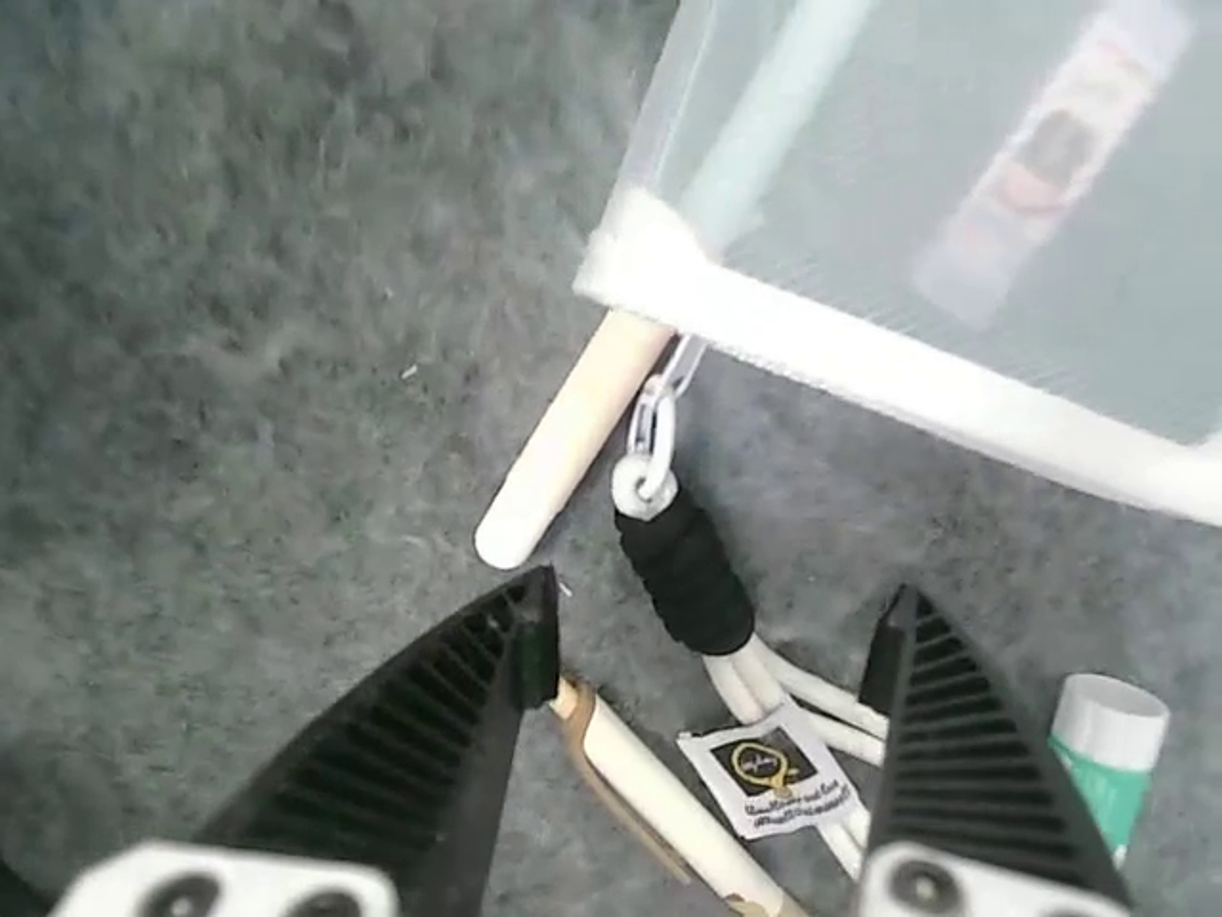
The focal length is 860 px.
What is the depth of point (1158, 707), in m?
0.177
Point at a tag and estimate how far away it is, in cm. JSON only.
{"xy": [770, 772], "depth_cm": 18.3}
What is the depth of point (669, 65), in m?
0.151
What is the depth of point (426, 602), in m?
0.170
